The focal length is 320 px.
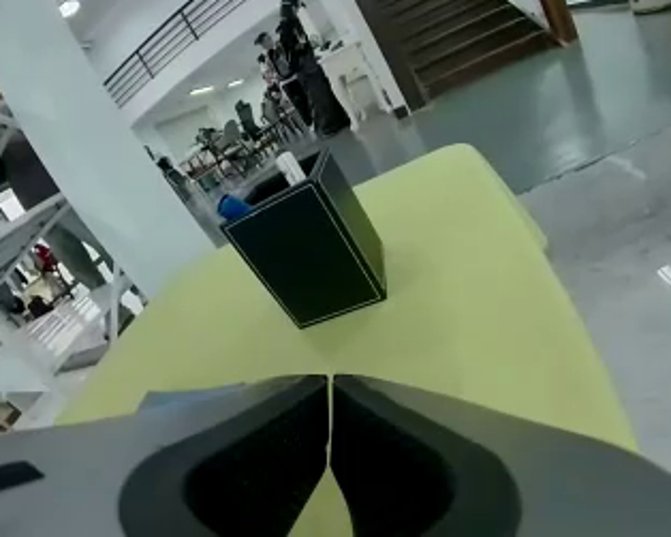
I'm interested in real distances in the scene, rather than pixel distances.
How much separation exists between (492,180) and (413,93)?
2370mm

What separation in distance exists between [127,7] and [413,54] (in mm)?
5236

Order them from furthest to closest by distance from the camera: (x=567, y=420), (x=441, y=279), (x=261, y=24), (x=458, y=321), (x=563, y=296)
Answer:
(x=261, y=24) → (x=441, y=279) → (x=458, y=321) → (x=563, y=296) → (x=567, y=420)

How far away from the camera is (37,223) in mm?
984

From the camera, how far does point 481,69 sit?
217.8cm

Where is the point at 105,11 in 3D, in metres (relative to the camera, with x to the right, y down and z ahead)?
(-4.062, -4.298, 3.777)

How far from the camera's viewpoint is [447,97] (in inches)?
85.41

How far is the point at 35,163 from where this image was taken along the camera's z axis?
45.66 inches

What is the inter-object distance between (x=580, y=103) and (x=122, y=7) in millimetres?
6690

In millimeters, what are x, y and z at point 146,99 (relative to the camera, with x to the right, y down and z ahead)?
(-3398, -2904, 4723)

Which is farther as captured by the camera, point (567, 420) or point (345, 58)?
point (345, 58)

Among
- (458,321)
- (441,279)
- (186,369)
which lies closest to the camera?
(458,321)

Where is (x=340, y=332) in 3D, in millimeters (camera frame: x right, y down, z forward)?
(4, 51, 257)

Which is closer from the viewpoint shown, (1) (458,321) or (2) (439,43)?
(1) (458,321)

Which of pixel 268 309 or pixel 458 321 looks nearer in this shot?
pixel 458 321

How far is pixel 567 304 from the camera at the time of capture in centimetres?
16.2

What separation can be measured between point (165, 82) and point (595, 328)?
20.679 ft

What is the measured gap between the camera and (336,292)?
25.8cm

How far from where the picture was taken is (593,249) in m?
0.867

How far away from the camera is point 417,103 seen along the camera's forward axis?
2280mm

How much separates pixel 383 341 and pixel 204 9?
647.5 centimetres

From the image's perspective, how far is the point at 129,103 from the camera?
475.7 centimetres

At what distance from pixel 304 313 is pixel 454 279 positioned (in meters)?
0.125
